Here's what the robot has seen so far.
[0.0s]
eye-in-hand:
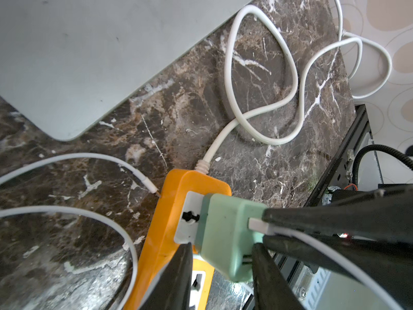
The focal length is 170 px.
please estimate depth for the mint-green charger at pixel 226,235 3.8 in.
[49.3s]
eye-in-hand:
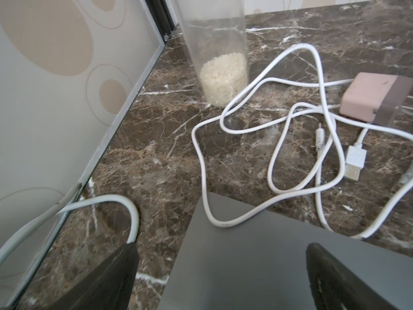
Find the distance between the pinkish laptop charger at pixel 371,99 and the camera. 5.8 in.
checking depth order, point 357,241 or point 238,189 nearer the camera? Point 357,241.
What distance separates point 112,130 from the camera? 13.3 in.
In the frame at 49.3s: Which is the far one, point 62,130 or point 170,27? Point 170,27.
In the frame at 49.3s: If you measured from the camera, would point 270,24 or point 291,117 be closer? Point 291,117.
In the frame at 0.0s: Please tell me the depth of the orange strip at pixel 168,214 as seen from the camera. 4.7 in.
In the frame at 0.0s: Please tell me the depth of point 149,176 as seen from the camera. 5.6 in.
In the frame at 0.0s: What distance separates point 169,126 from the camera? 6.0 in.
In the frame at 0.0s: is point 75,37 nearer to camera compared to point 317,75 Yes.
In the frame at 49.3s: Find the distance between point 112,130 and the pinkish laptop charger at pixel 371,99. 14.9 in.
